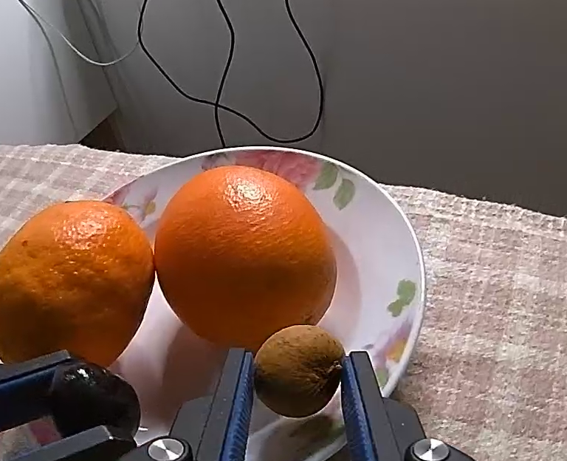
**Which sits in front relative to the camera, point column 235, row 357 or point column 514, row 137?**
Point column 235, row 357.

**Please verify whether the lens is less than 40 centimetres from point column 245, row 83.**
No.

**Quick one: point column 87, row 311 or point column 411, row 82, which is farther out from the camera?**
Point column 411, row 82.

